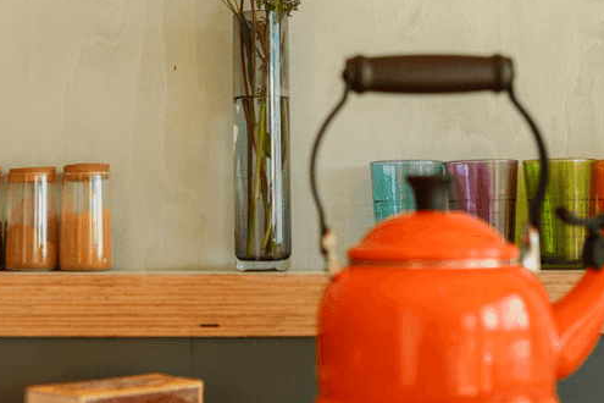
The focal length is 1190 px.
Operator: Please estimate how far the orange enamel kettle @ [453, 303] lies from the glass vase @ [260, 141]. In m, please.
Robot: approximately 0.295 m
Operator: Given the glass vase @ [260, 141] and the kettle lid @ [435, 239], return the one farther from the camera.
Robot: the glass vase
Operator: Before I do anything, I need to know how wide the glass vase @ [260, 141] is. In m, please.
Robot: approximately 0.043 m
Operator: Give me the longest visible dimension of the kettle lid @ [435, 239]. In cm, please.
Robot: approximately 9.7 cm
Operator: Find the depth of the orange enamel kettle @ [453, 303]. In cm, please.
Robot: approximately 66.3 cm
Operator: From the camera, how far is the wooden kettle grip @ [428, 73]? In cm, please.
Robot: approximately 72.4 cm
